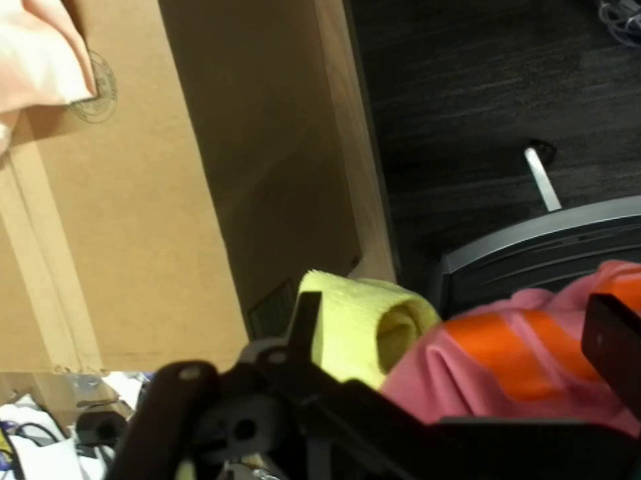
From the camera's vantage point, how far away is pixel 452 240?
1.305 meters

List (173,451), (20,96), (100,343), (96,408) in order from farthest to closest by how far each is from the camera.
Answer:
(96,408), (100,343), (20,96), (173,451)

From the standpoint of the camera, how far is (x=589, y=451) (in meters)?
0.084

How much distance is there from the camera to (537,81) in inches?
43.81

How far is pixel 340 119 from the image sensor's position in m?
0.573

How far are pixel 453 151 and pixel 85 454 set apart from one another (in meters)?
1.029

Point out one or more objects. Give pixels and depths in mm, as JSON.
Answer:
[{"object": "pink shirt", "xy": [441, 379], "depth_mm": 189}]

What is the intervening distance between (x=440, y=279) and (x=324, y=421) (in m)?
0.690

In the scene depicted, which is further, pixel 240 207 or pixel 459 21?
pixel 459 21

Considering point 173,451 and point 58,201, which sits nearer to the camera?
point 173,451

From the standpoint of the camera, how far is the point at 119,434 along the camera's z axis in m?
0.900

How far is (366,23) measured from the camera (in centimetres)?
123.0

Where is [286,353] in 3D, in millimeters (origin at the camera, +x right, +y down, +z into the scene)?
(-8, 27, 118)

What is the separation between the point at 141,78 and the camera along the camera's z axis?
1.131 ft

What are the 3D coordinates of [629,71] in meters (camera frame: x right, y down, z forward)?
(0.685, -0.374, 1.033)

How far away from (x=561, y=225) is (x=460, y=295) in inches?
7.24

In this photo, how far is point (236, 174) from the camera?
15.04 inches

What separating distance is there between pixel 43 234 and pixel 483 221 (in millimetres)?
1059
